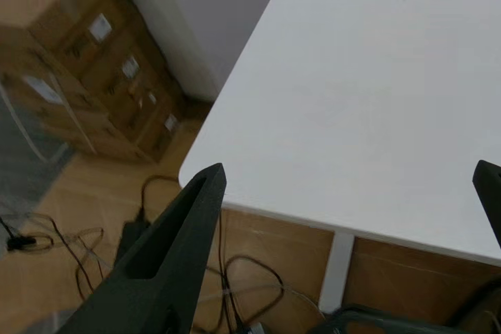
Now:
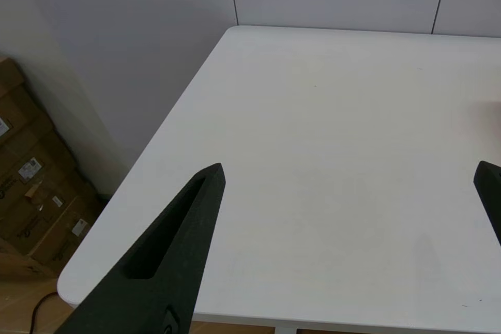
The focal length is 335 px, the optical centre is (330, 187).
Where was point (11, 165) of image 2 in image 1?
[116, 63]
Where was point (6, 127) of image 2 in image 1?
[109, 27]
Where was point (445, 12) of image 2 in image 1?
out of view
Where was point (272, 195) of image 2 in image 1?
[351, 117]
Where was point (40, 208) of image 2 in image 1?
[140, 104]
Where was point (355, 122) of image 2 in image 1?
[442, 43]
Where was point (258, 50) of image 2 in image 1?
out of view
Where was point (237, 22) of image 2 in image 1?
out of view
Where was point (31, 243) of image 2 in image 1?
[136, 133]
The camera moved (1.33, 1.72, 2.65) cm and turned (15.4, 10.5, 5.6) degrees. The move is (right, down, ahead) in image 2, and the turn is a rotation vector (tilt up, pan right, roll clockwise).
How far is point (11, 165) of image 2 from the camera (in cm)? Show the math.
Match in image 1: (116, 63)
Lens distortion: small
Without the rotation = (116, 63) rotated by (-15.4, -10.5, -5.6) degrees = (25, 174)
Parallax in x = 25 − 11 = 14 px
Pixels from centre = 25 − 330 = -305 px
Depth = (focal length × move right − pixels from centre × move ahead) ÷ parallax = (335 × 1.33 − (-305) × 2.65) ÷ 14 = (445.55 − (-808.25)) ÷ 14 = 1253.8 ÷ 14 = 89.6 cm
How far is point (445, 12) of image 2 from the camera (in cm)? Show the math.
Match in image 1: out of view, so can't triangulate
Depth by eye ≈ 66.3 cm
